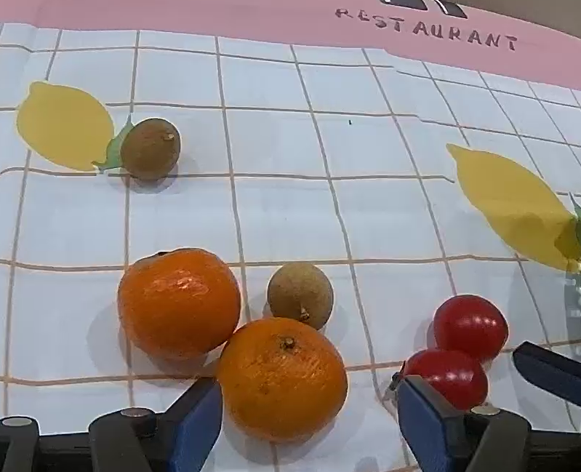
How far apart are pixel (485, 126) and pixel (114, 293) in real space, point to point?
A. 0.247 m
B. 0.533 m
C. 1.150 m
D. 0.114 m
A
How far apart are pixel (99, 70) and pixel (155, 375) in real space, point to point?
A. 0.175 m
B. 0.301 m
A
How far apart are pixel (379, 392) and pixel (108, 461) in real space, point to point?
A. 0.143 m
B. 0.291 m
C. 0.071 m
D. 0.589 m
A
